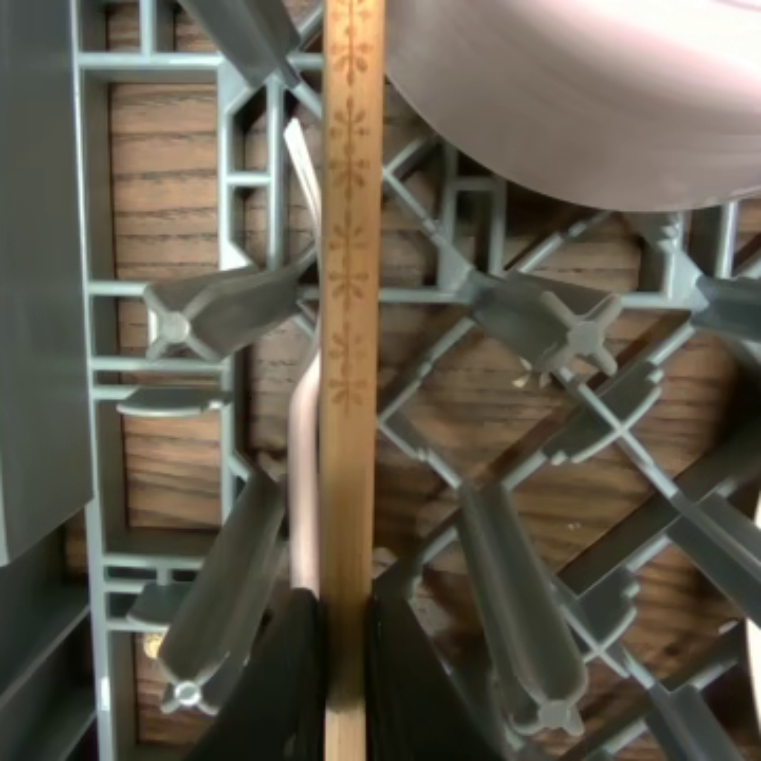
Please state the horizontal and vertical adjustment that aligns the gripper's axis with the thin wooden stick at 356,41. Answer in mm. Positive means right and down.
2, -74

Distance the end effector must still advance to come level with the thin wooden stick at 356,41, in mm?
19

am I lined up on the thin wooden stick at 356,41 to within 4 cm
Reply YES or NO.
NO.

